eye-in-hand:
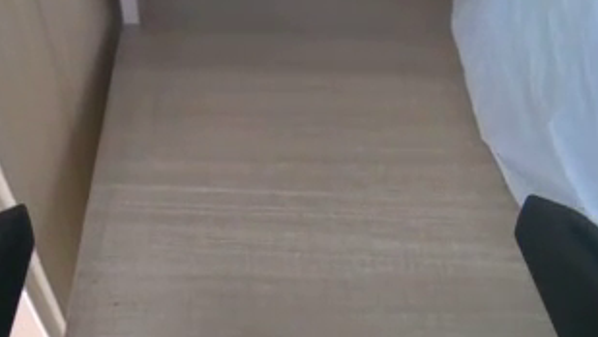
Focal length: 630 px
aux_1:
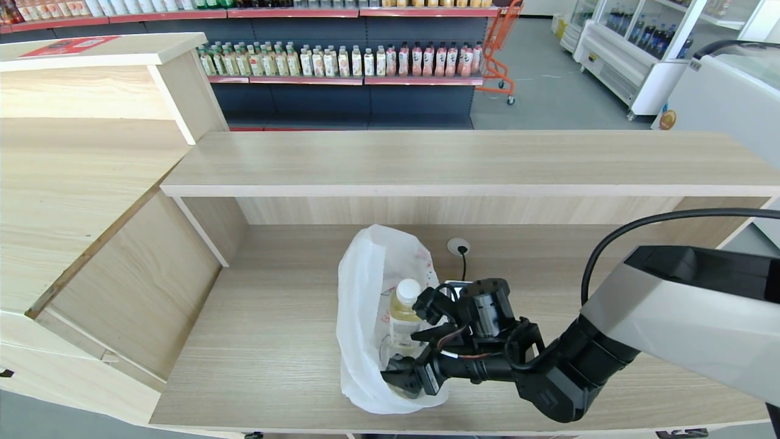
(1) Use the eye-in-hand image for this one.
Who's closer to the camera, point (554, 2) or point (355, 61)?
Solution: The closer one is point (554, 2).
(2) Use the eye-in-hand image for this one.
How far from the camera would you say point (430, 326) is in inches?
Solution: Depth: 16.9in.
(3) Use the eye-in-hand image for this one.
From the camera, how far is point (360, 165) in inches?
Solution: That's 20.5in.
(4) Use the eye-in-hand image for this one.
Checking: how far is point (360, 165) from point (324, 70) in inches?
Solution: My estimate is 4.4in.
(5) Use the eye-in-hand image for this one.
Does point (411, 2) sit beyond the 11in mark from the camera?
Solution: Yes
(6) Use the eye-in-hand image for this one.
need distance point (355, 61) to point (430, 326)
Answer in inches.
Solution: Roughly 10.5in in a straight line.
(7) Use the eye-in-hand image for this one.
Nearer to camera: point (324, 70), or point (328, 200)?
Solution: point (328, 200)
